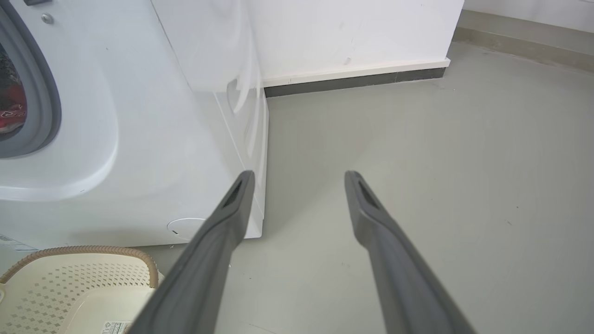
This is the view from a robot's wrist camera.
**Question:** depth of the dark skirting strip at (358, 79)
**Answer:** 85.5 cm

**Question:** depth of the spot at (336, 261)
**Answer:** 47.5 cm

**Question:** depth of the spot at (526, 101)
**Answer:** 72.8 cm

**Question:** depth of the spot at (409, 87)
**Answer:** 84.4 cm

